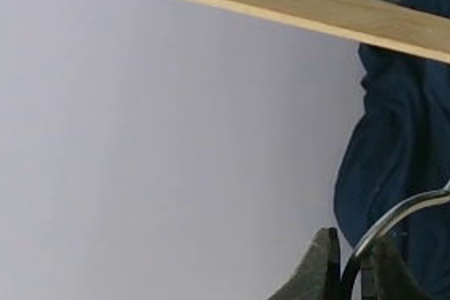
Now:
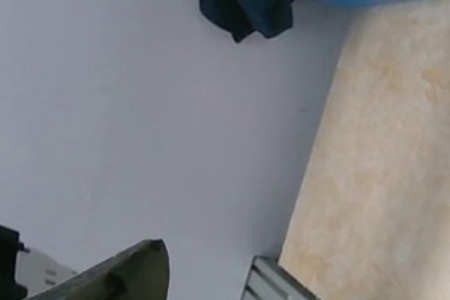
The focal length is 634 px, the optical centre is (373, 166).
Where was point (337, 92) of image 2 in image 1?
out of view
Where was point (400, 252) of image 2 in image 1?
out of view
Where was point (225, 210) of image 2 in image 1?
out of view
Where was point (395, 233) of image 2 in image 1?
out of view
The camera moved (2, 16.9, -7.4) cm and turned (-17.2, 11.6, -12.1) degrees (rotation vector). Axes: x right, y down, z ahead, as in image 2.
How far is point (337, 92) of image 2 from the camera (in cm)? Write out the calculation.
In image 1: out of view, so can't triangulate
Depth by eye ~ 79.6 cm
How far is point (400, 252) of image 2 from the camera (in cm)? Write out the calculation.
In image 1: out of view, so can't triangulate
Depth by eye ~ 61.9 cm
